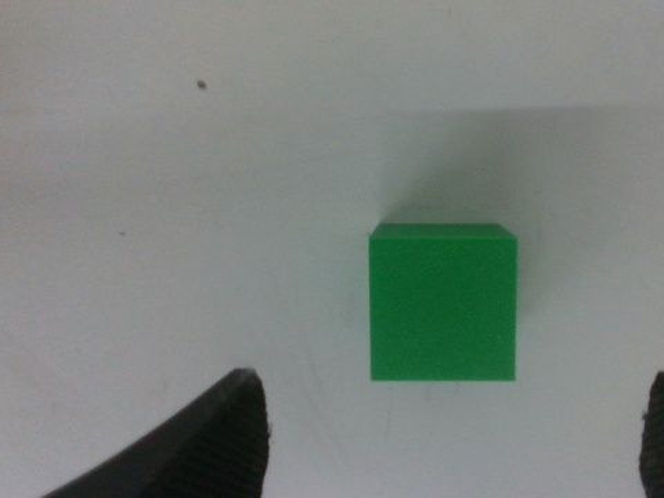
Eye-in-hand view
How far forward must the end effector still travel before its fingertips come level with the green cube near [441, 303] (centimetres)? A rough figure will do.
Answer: 8 centimeters
